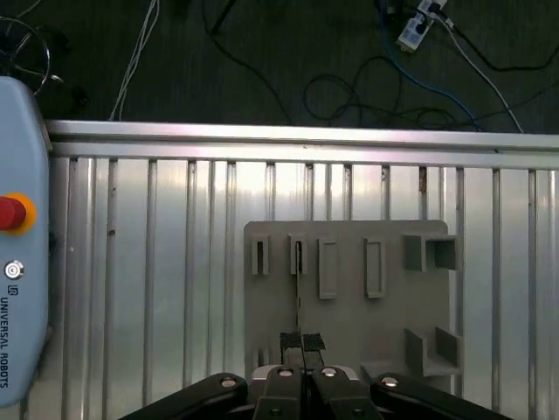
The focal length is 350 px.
- Give the 3D distance separating the slatted worktop at (132, 263) and pixel (479, 96). Answer in a sentence.
- The real-world distance between the slatted worktop at (132, 263) and pixel (479, 96) is approximately 132.1 cm.
- Give me the range from the camera to pixel (245, 117). Answer in a sentence.
- The range from the camera to pixel (245, 117) is 118.6 cm.
- Do you think pixel (9, 243) or pixel (70, 99) is closer to the camera? Answer in a sentence.
- Of the two, pixel (9, 243) and pixel (70, 99), the one nearest the camera is pixel (9, 243).
